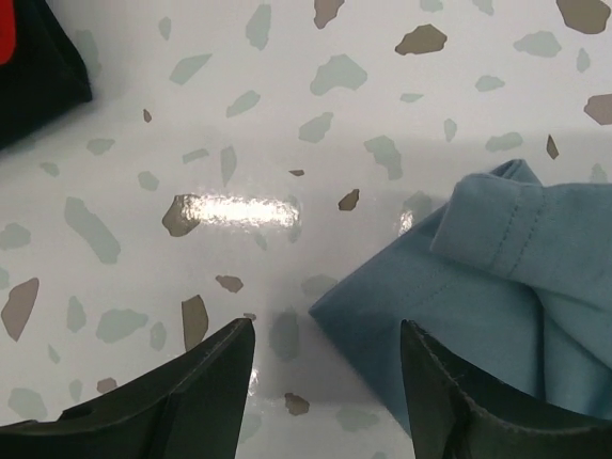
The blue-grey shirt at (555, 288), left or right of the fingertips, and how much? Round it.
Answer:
About 0.07 meters to the right, I think.
